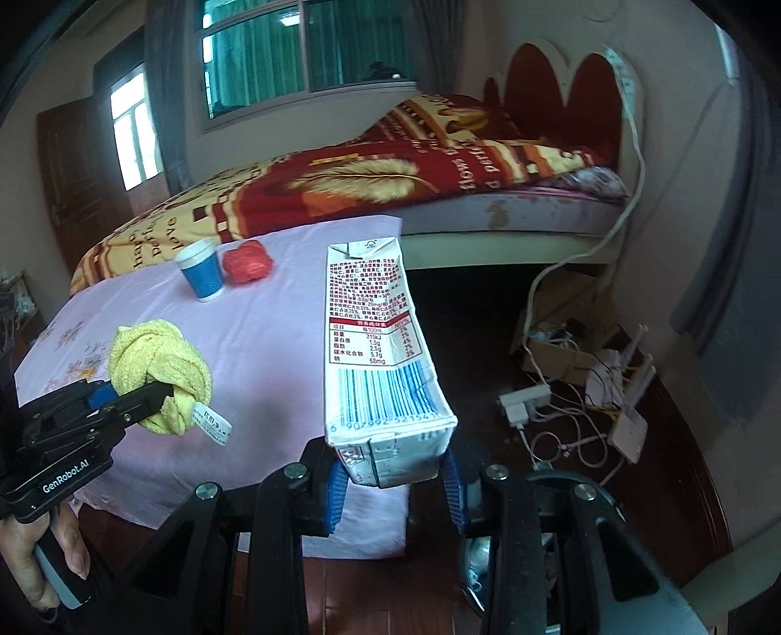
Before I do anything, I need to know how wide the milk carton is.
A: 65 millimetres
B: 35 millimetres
B: 35 millimetres
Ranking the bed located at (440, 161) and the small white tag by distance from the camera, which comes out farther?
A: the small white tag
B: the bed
B: the bed
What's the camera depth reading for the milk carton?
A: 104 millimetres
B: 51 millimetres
A: 104 millimetres
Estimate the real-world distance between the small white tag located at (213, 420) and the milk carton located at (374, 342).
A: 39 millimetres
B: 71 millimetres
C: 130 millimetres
C: 130 millimetres
